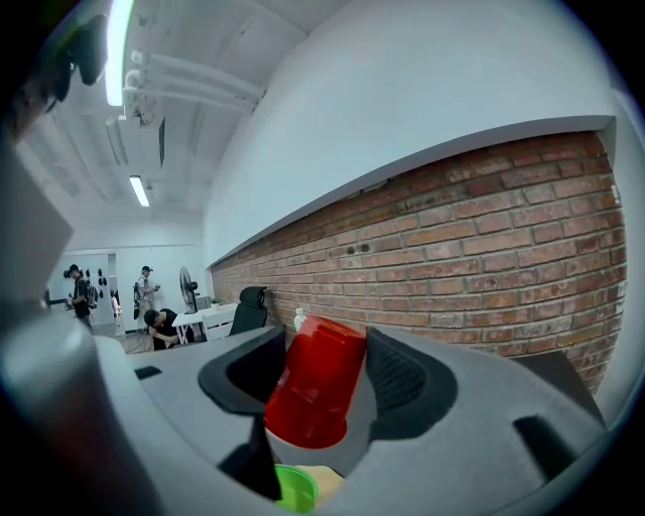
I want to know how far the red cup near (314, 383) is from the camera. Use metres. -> 0.085 m.
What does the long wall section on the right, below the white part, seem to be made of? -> Reddish-brown bricks.
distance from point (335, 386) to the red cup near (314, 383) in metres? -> 0.014 m.
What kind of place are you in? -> I'm in an indoor workspace with white walls, desks and strip lights on the ceiling.
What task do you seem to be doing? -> Picking up or stacking plastic cups.
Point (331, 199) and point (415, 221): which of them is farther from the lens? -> Point (331, 199).
